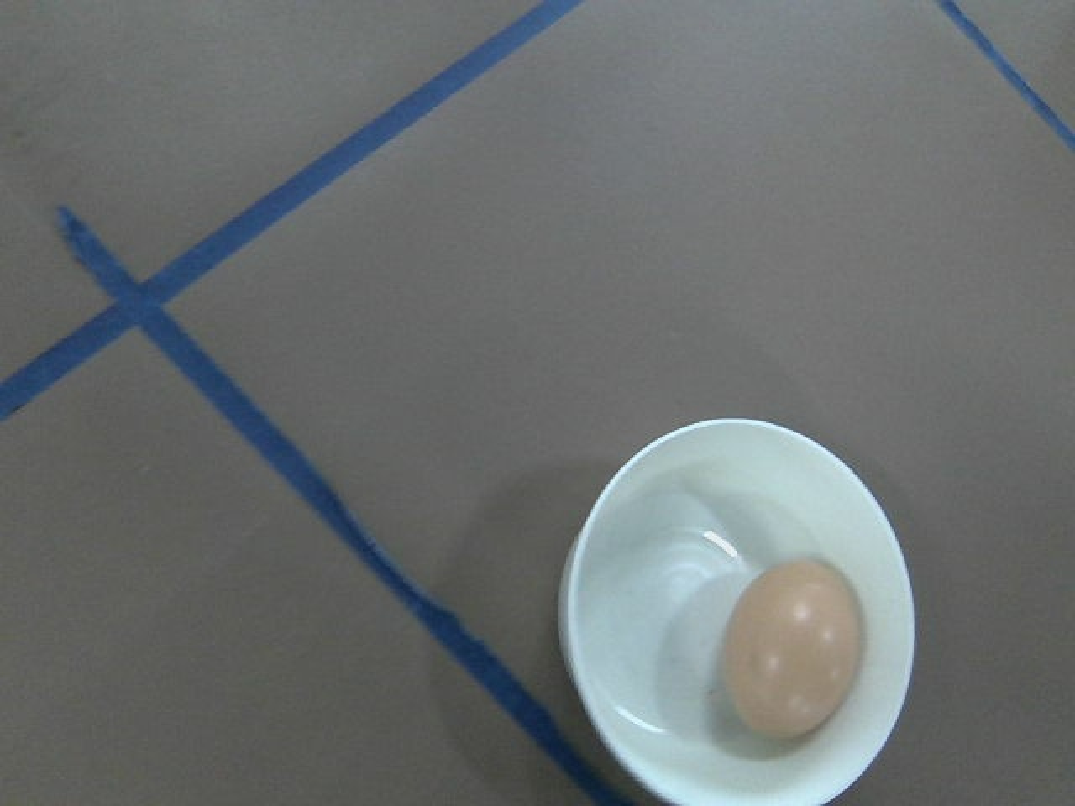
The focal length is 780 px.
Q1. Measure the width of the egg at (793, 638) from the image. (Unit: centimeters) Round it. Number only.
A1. 5

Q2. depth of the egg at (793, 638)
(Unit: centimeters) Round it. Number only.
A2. 26

